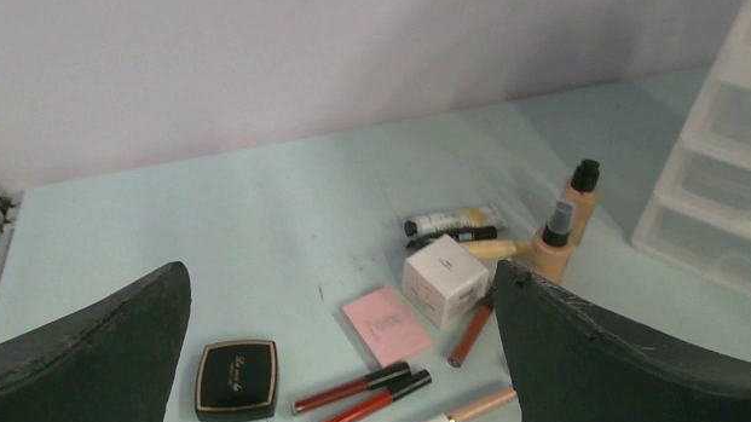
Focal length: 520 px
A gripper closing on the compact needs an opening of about 7 cm.
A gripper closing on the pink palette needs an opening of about 5 cm.
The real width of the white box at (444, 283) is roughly 7 cm.
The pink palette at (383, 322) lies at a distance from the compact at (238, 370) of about 13 cm.
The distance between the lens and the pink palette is 47 cm.
